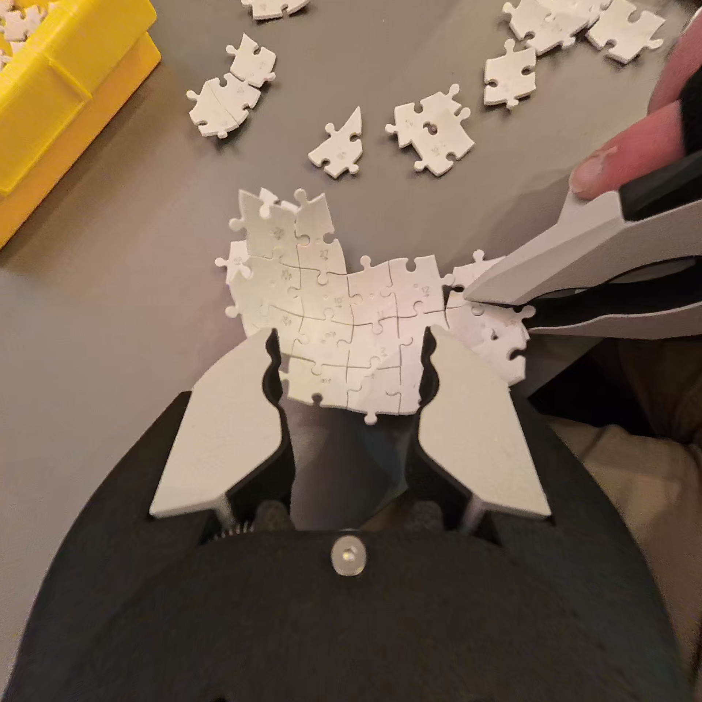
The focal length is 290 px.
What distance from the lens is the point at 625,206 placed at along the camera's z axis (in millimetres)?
83

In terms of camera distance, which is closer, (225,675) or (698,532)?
(225,675)

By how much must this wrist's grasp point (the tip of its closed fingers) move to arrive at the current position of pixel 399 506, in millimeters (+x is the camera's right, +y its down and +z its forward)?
(26, 94, 17)

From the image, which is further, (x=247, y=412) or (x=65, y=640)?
(x=247, y=412)

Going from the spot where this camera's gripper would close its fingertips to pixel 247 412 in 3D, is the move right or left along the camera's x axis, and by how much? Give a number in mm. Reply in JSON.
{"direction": "left", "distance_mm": 29}

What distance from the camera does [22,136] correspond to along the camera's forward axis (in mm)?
163

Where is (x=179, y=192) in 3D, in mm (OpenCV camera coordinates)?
(-111, -102, 191)

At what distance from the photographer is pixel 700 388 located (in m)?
0.212

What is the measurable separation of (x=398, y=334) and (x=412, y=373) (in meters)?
0.021

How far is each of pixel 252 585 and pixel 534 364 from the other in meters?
0.155

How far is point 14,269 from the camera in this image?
0.667 feet

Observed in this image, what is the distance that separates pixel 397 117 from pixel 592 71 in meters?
0.107

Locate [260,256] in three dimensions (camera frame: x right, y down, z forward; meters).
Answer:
(-0.041, -0.043, 0.132)

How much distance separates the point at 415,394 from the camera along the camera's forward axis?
0.140 meters

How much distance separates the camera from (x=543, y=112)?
163 mm

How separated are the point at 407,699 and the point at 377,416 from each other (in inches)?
4.86

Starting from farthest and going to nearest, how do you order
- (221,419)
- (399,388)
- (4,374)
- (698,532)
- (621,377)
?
(621,377)
(4,374)
(698,532)
(399,388)
(221,419)

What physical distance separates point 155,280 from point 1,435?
148 mm

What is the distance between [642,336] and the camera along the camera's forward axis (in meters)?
0.118

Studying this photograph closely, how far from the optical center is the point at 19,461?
0.627 ft

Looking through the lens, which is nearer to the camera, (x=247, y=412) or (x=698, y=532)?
(x=247, y=412)

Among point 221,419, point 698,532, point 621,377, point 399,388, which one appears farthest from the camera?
point 621,377

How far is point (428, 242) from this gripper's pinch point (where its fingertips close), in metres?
0.070

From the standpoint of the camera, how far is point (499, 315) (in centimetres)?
13.5

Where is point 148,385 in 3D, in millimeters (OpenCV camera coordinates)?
(-124, 21, 181)

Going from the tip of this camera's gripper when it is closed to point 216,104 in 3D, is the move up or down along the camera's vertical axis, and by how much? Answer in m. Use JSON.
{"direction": "up", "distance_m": 0.148}

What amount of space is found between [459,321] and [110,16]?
0.812 ft
